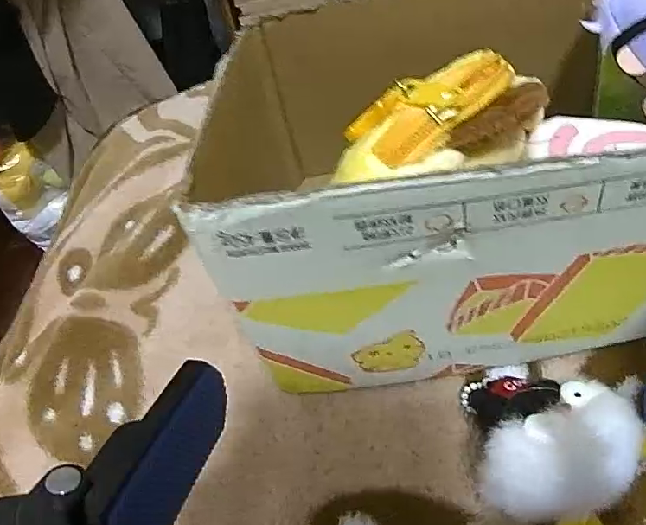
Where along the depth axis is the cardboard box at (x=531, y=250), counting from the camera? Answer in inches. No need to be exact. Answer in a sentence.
Measured from the camera, the cardboard box at (x=531, y=250) is 6 in away.
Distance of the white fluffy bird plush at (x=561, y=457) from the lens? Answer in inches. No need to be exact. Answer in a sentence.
Seen from the camera, the white fluffy bird plush at (x=561, y=457) lies at a depth of 6 in.
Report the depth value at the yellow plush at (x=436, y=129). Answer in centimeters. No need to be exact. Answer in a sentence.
Seen from the camera, the yellow plush at (x=436, y=129) lies at a depth of 15 cm.
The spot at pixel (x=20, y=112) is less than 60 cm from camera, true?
No.
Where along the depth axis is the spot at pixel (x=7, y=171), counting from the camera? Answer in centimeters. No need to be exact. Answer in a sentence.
From the viewpoint of this photo, the spot at pixel (x=7, y=171) is 86 cm away.
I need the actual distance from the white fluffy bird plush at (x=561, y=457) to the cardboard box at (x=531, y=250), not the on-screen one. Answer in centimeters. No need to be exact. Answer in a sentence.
The Euclidean distance from the white fluffy bird plush at (x=561, y=457) to the cardboard box at (x=531, y=250) measures 7 cm.
